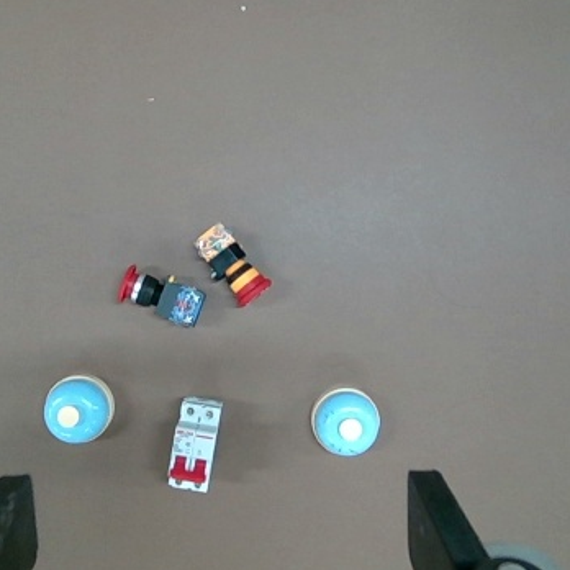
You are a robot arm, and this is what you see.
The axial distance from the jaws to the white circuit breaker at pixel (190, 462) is 36.6 centimetres.
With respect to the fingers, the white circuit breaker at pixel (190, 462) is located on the left.
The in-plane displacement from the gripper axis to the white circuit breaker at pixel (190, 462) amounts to 4.8 centimetres left and 16.4 centimetres down.
